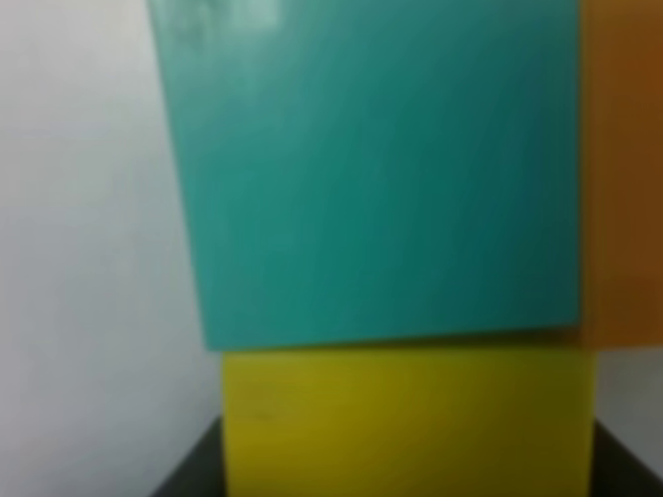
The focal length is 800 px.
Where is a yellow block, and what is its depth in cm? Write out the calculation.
Position in the image: (408, 452)
Edge pixels: (224, 455), (591, 455)
Size in the image = 591 - 224 = 367 px
True size ≈ 4.3 cm
Depth = focal length * true size / size in the image = 800 * 4.3 / 367 = 9.4 cm
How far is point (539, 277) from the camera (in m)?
0.087
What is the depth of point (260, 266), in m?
0.086
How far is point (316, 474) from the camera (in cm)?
9.6
